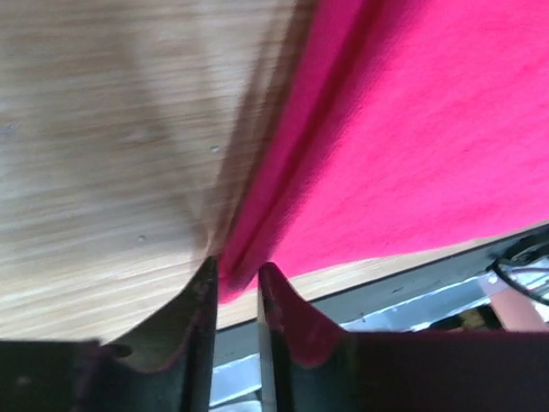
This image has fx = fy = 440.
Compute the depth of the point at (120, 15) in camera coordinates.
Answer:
Approx. 6.4 centimetres.
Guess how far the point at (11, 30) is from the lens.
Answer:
Approx. 5.9 centimetres.
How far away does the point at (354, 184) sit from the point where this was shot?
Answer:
Approx. 13.2 centimetres.
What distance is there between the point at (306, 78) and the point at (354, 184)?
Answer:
Approx. 4.9 centimetres.
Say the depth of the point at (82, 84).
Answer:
Approx. 7.2 centimetres.
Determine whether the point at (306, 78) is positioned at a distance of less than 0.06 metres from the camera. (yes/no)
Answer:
No.
